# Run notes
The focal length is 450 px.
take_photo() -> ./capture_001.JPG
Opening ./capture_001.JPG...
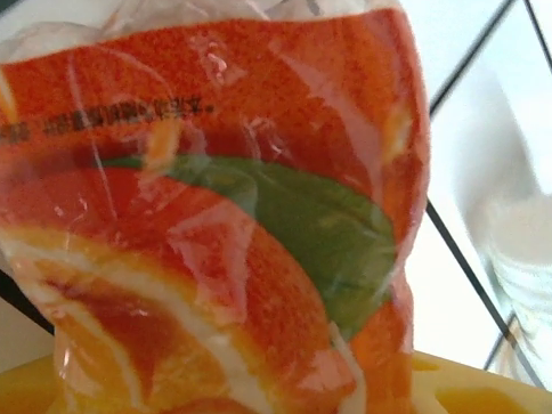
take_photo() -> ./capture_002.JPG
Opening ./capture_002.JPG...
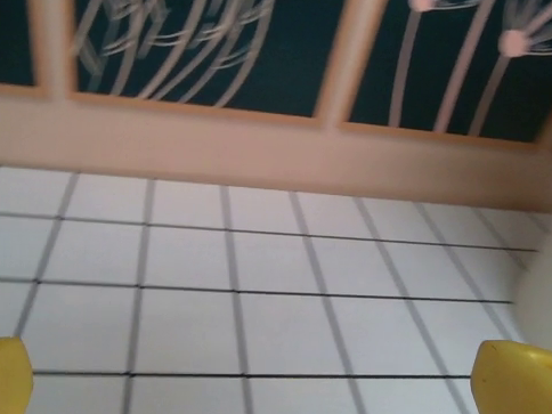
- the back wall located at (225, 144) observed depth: 0.604 m
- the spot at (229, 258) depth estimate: 0.517 m
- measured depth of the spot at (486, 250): 0.641 m
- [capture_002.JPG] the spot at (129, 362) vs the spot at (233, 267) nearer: The spot at (129, 362)
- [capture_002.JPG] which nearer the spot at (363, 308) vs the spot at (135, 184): The spot at (363, 308)
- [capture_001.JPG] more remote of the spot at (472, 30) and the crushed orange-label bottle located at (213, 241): The spot at (472, 30)
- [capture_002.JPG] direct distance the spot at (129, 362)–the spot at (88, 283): 0.101 m
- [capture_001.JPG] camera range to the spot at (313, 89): 0.055 m
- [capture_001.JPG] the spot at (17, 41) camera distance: 0.083 m
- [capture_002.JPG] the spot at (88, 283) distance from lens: 0.441 m
